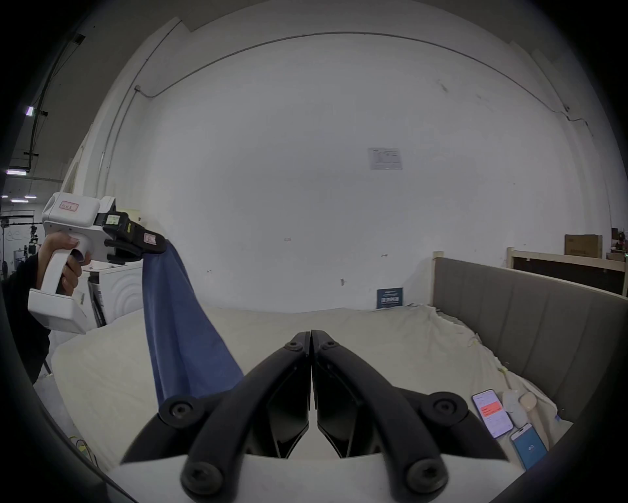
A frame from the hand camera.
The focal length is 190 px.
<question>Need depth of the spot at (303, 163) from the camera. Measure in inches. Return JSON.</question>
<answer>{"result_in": 44.9}</answer>
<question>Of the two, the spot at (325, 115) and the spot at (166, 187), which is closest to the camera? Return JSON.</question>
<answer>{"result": "spot at (325, 115)"}</answer>
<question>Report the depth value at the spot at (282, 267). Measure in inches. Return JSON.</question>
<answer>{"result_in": 47.1}</answer>
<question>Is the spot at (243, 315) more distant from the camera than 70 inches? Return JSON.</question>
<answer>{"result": false}</answer>
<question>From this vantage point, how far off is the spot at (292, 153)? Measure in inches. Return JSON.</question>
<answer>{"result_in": 45.1}</answer>
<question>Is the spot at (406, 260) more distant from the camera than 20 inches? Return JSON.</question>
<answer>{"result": true}</answer>
